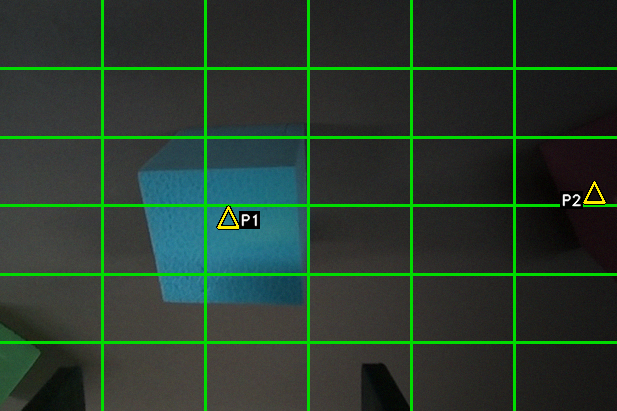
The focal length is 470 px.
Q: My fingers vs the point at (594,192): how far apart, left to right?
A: 0.132 meters to the right.
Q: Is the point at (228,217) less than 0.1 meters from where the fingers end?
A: Yep.
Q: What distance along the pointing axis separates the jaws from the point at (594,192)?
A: ~0.009 meters.
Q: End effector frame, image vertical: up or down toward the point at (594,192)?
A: Up.
